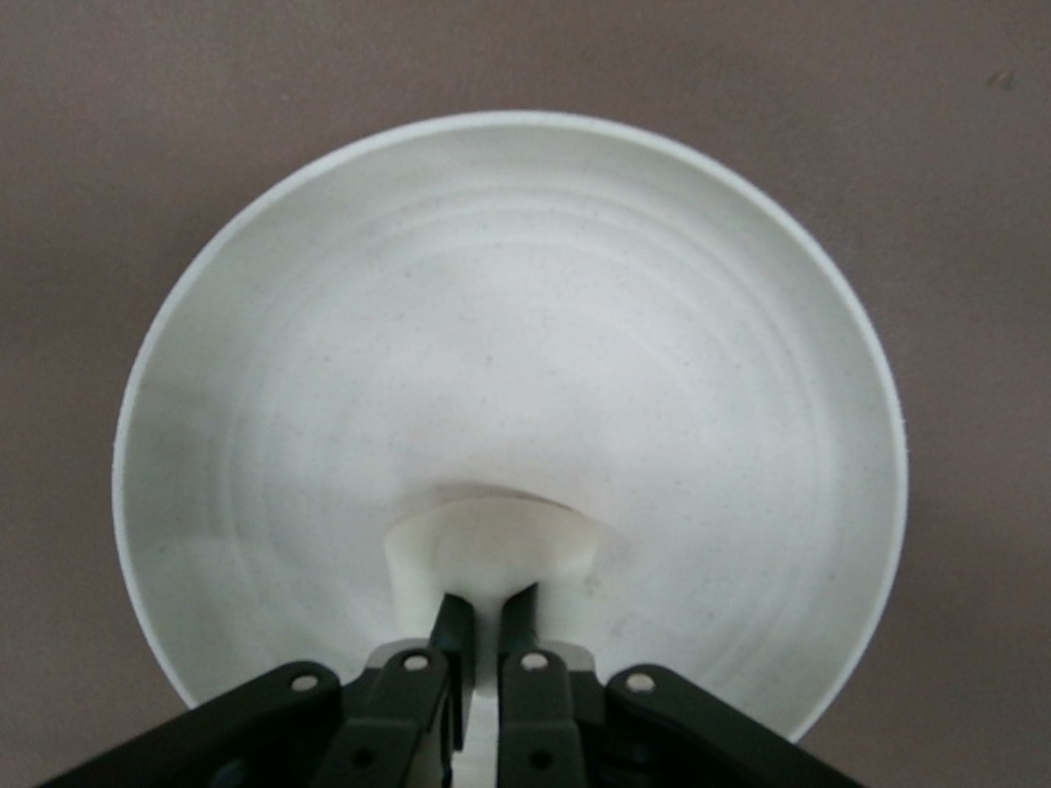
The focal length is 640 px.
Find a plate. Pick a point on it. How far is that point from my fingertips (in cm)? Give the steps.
Where the fingertips would meet: pixel (490, 641), depth: about 16.4 cm
Plate: pixel (542, 304), depth: about 16.7 cm
Ahead = object depth - fingertip depth = 16.7 - 16.4 = 0.3 cm
Right of the fingertips: about 1.3 cm
Down from the fingertips: about -8.8 cm
Straight-line distance = sqrt(ahead^2 + right^2 + down^2) = sqrt(0.3^2 + 1.3^2 + (-8.8)^2) = 8.9 cm
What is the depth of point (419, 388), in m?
0.17
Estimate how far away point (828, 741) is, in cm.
20.1
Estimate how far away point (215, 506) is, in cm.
17.0
